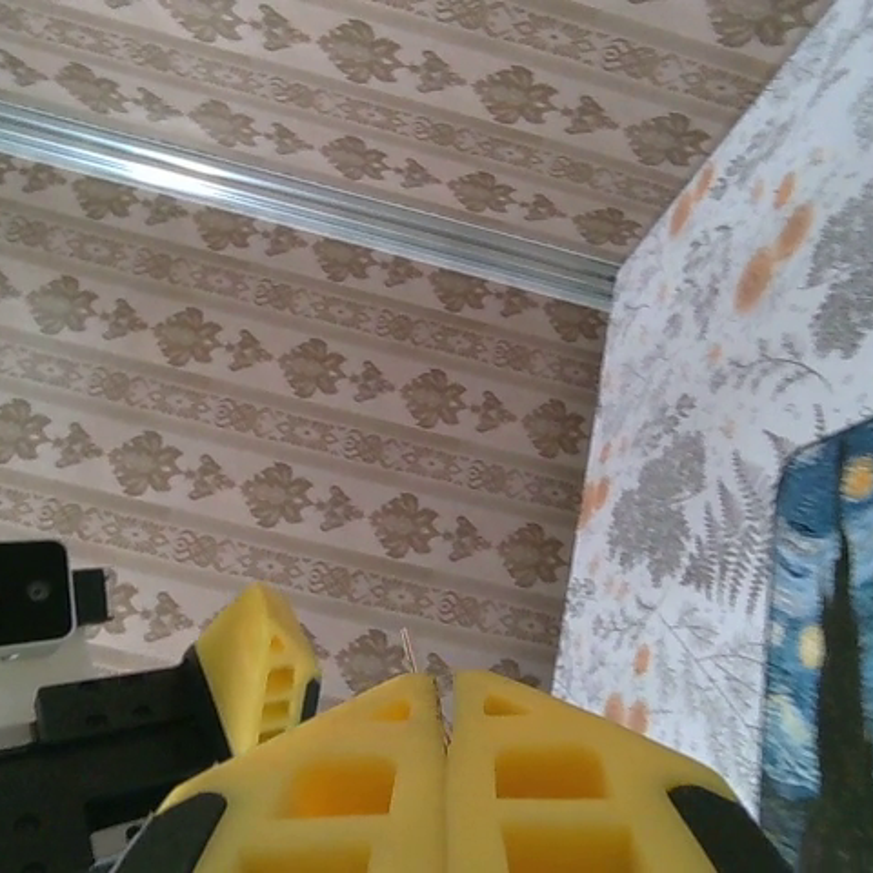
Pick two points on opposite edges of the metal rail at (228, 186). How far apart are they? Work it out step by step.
Real size ≈ 5.1 cm
Endpoints: (223, 208), (235, 162)
Size in the image = √((235 - 223)² + (208 - 162)²) = 48 px
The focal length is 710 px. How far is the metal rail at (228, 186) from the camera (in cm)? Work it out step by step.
Distance = focal length × real size / size in the image = 710 × 5.1 / 48 = 75.4 cm
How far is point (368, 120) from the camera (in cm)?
67.3
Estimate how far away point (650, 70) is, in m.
0.55
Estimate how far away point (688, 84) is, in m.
0.55
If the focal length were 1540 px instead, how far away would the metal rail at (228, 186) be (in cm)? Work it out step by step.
Distance = focal length × real size / size in the image = 1540 × 5.1 / 48 = 163.6 cm
